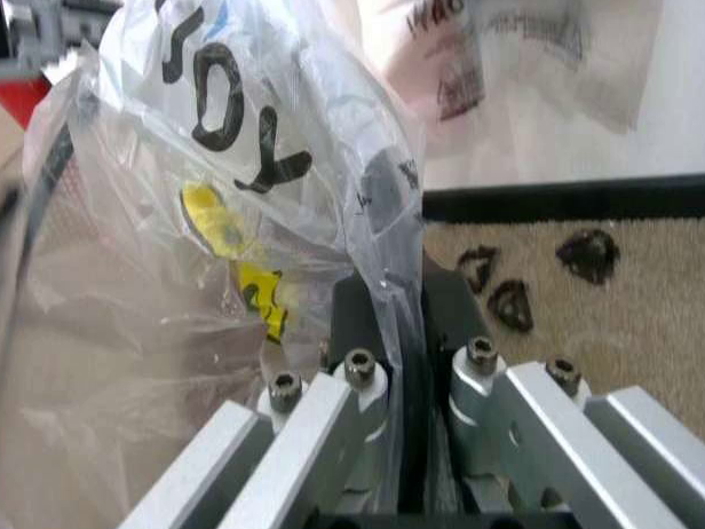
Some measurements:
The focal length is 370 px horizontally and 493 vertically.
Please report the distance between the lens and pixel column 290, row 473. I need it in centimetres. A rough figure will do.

Depth: 6 centimetres.

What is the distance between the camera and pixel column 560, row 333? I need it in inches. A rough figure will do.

It's about 18 inches away.

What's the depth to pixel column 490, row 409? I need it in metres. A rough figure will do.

0.08 metres from the camera.

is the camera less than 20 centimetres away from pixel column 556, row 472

Yes

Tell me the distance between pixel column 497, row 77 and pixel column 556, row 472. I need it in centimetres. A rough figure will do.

About 42 centimetres.

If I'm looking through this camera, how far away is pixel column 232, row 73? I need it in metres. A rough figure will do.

The depth is 0.13 metres.

